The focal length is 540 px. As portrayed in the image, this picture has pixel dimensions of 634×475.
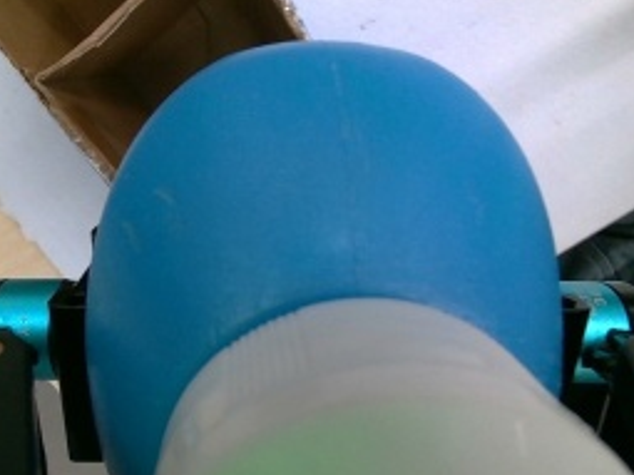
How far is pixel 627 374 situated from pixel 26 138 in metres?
0.383

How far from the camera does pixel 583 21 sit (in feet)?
1.263

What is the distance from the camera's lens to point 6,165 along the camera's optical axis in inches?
14.29

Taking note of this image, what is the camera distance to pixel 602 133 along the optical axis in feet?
1.345

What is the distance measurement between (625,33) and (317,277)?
15.79 inches

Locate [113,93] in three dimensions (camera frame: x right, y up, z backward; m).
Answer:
(-0.116, 0.082, -0.293)

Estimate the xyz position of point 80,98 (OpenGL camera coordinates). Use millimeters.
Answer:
(-107, 63, -233)

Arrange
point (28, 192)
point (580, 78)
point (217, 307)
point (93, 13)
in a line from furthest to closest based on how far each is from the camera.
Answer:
point (580, 78), point (28, 192), point (93, 13), point (217, 307)

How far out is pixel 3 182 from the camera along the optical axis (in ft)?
1.201

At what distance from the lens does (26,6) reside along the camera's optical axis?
0.839 ft

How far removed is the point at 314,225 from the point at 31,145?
0.354m

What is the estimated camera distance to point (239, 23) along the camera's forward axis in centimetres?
35.4

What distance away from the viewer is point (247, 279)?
0.252 feet

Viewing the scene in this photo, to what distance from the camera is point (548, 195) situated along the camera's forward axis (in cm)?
41.9

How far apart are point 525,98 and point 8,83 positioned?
0.359 m

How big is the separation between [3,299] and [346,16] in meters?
0.323

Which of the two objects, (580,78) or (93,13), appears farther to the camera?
(580,78)

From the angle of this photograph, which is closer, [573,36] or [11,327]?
[11,327]

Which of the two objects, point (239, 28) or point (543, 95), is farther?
point (543, 95)

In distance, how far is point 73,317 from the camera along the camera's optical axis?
0.093m

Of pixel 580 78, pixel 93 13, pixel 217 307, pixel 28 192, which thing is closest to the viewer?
pixel 217 307

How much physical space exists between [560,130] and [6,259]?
417 millimetres

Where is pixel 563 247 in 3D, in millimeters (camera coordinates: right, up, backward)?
(183, -8, -433)
